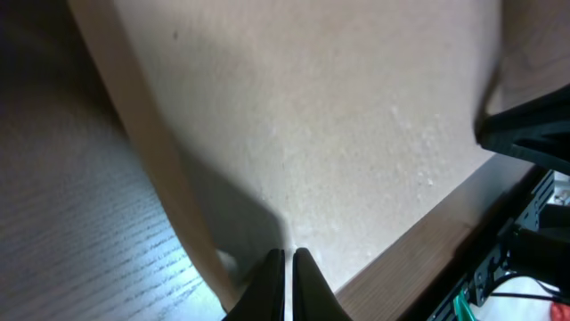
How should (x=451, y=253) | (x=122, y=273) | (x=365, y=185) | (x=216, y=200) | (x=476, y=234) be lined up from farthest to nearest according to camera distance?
(x=476, y=234), (x=451, y=253), (x=122, y=273), (x=365, y=185), (x=216, y=200)

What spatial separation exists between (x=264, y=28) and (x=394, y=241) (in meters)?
0.102

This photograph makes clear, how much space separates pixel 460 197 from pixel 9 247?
433 millimetres

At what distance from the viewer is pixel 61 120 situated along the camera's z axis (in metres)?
0.144

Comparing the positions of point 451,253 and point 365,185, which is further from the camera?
point 451,253

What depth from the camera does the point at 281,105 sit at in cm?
9.1

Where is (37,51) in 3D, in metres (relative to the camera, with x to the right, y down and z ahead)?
(-0.118, -0.052, 0.136)

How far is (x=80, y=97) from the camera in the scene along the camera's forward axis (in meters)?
0.147

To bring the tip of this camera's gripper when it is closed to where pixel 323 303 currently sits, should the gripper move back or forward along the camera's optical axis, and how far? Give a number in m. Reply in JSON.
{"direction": "back", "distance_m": 0.035}

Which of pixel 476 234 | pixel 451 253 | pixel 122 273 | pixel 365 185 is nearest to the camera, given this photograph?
pixel 365 185

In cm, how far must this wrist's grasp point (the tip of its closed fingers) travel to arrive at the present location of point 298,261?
1.6

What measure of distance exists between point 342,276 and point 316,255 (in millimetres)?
18

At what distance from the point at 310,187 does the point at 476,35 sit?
0.430 ft

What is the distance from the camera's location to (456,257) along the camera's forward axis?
0.391m

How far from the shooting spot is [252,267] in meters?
0.091

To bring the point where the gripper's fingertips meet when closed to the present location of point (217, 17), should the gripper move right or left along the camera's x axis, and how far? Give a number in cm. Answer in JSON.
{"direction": "left", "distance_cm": 1.8}

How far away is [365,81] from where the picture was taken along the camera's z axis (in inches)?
4.34

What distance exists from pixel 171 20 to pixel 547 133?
190 mm

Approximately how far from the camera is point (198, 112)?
0.078 meters

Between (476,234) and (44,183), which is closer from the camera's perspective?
(44,183)

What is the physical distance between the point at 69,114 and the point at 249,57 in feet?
0.382

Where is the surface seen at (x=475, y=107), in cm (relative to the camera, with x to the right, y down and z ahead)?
(10.4, -3.0, 15.9)

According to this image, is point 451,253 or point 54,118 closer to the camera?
point 54,118

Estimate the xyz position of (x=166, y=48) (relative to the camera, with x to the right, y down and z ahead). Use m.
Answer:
(-0.031, -0.029, 0.073)

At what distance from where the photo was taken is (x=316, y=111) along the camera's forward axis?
0.324 ft

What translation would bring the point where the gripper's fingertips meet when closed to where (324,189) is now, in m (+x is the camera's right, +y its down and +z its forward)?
(0.014, -0.024, 0.008)

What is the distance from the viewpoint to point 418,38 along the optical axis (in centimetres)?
12.6
